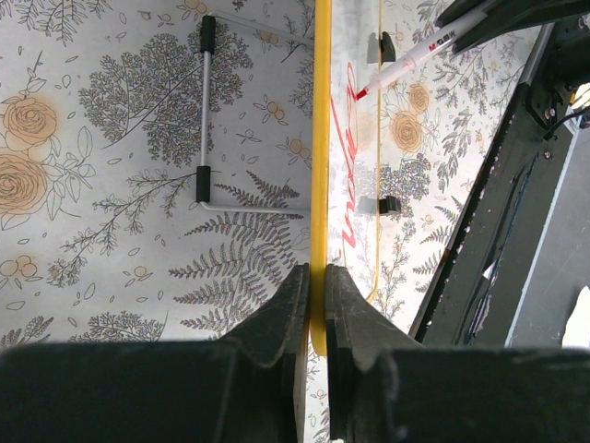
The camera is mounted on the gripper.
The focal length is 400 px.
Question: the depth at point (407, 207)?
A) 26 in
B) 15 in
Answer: B

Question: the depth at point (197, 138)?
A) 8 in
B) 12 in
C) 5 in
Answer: B

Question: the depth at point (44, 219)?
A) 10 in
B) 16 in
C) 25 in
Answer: A

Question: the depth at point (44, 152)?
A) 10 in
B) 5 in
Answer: A

